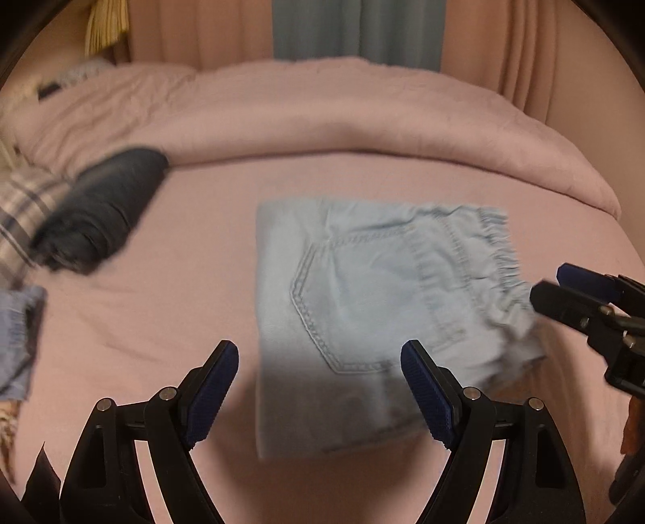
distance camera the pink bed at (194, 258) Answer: approx. 271 mm
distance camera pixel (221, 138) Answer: approx. 368 mm
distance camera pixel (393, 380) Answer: approx. 184 mm
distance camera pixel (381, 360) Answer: approx. 195 mm
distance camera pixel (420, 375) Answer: approx. 90 mm
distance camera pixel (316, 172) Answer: approx. 374 mm
